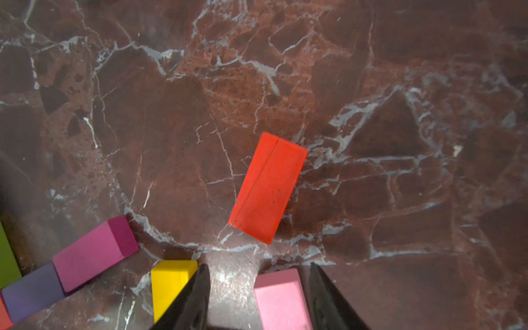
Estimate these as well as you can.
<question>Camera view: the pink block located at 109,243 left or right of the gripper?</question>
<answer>left</answer>
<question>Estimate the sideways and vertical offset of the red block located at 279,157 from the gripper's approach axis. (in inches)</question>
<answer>0.5 to the right; 1.6 up</answer>
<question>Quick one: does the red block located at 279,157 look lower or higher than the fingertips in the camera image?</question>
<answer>higher</answer>
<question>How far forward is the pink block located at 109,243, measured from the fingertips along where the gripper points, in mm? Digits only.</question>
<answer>33</answer>
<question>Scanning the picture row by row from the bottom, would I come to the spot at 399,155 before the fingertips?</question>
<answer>no</answer>
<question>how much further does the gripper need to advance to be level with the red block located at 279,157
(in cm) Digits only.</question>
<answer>4.0</answer>
